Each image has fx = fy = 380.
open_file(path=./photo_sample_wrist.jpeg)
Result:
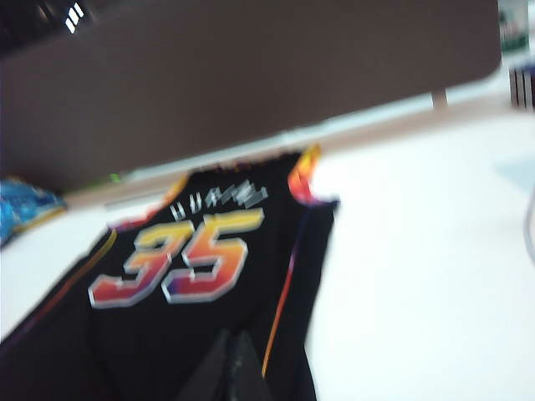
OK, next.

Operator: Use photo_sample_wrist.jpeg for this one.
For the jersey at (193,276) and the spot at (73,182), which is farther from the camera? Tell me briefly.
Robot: That's the spot at (73,182).
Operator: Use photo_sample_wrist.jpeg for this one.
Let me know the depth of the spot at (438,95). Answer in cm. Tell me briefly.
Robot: It's roughly 68.0 centimeters from the lens.
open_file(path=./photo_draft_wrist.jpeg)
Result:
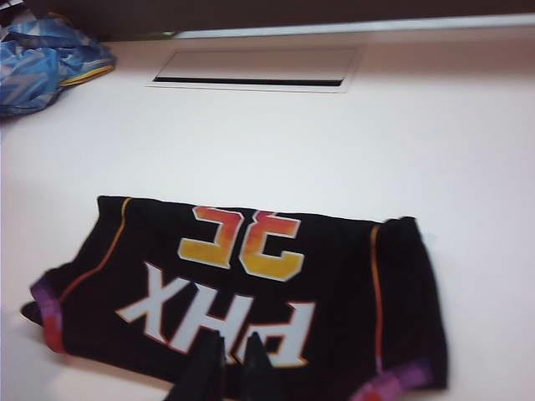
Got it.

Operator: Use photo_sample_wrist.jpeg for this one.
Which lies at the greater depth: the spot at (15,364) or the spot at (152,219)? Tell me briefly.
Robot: The spot at (152,219) sits farther back.
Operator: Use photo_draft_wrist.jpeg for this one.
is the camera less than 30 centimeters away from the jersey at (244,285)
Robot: No.
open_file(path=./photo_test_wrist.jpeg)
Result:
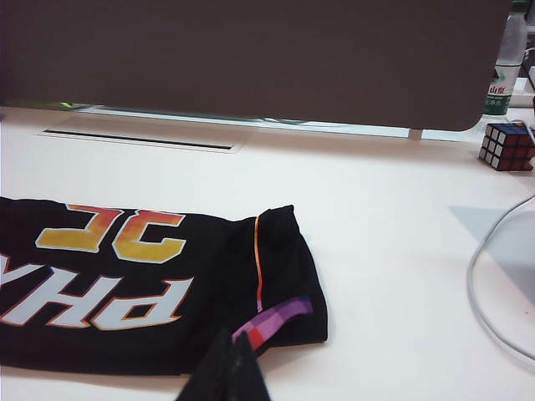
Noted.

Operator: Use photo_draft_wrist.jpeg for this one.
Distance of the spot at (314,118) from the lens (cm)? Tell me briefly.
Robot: Around 54.4 centimeters.
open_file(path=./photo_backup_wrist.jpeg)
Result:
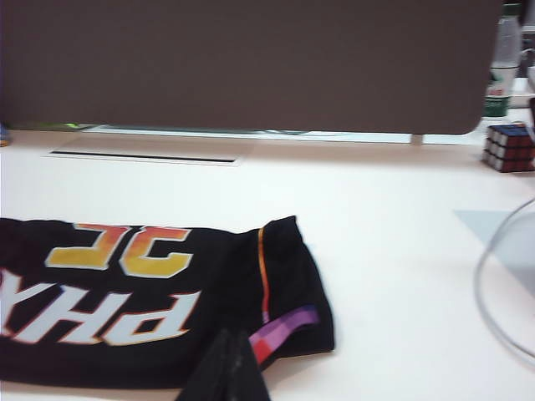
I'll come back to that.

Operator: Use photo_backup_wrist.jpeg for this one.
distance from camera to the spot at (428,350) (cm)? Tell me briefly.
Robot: It's roughly 29.2 centimeters from the lens.
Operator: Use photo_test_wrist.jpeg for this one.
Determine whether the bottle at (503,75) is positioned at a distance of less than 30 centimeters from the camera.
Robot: No.
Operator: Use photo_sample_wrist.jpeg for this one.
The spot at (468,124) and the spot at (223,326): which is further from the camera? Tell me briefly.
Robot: The spot at (468,124) is farther.
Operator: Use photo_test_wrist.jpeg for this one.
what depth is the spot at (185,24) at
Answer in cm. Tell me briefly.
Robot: About 68.1 centimeters.
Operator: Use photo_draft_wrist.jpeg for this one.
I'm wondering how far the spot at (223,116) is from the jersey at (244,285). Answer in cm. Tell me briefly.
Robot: About 30.3 centimeters, straight-line.
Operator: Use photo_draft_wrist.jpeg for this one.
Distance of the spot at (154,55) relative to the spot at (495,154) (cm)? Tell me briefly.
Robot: Around 66.0 centimeters.
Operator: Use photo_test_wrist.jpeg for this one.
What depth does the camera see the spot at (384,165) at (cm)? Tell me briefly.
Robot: About 59.9 centimeters.
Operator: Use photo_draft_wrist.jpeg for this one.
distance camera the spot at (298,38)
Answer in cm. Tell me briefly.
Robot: The spot at (298,38) sits about 68.0 centimeters away.
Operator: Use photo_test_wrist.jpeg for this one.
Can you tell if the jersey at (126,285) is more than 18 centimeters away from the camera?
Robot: Yes.
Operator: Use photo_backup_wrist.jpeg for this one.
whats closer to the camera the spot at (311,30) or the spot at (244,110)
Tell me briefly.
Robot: The nearer one is the spot at (311,30).
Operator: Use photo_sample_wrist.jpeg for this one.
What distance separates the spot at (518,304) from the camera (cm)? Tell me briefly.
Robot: Roughly 30.1 centimeters from the viewpoint.
